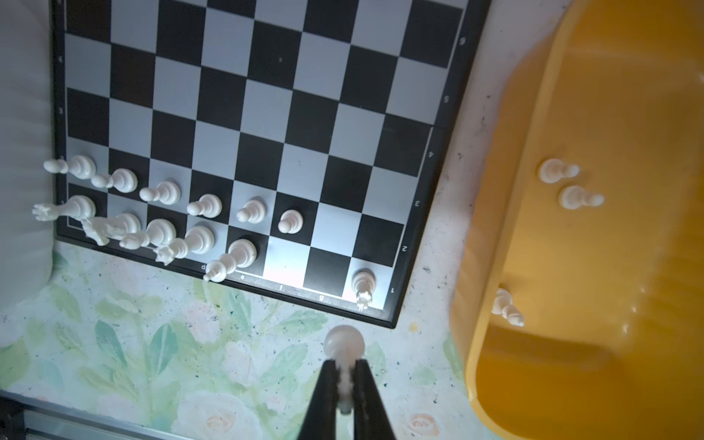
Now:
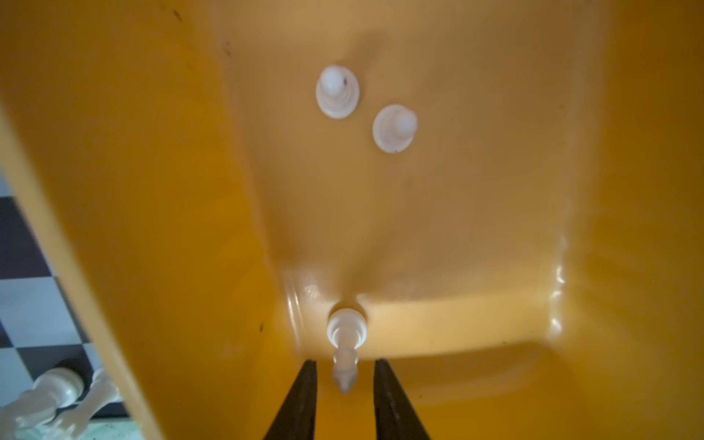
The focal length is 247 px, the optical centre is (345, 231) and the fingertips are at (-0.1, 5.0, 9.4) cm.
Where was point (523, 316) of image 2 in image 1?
[598, 328]
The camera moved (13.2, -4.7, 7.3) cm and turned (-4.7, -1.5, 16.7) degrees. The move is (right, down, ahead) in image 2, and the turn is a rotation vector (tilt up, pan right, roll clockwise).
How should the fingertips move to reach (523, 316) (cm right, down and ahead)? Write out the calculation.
In image 1: (598, 328)
Lens distortion: small
Without the rotation = (598, 328) rotated by (4.7, 1.5, -16.7) degrees = (622, 230)
Disparity in x = 622 - 523 = 99 px
Pixels from centre = 622 - 345 = 277 px
Depth = (focal length * move right - pixels from centre * move ahead) / disparity = (247 * 13.2 - 277 * 7.3) / 99 = (3260.4 - 2022.1) / 99 = 1238.3 / 99 = 12.5 cm
Right of the camera ~ 9.0 cm
Down from the camera ~ 4.0 cm
Offset = (right, down, depth) - fingertips = (9.0, 4.0, 12.5) - (-0.1, 5.0, 9.4) = (9.1, -1.0, 3.1) cm
Would closing now pinch that exact spot? no
